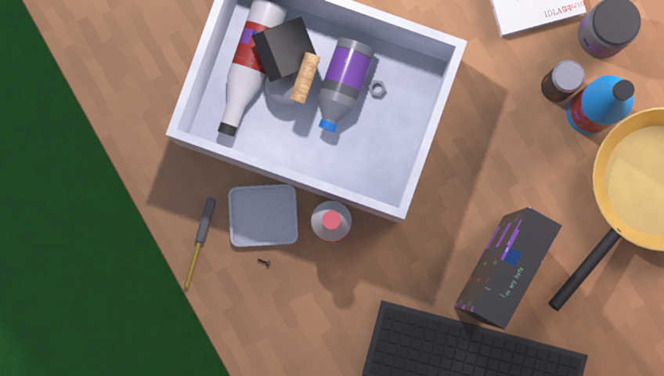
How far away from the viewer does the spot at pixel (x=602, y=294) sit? 2.43 meters
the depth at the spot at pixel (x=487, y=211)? 2.43 meters
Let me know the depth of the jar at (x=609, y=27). 2.32 meters
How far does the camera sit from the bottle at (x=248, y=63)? 2.39 meters
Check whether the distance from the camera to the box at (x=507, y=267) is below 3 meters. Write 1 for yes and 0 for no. 1
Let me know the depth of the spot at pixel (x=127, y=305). 3.22 meters
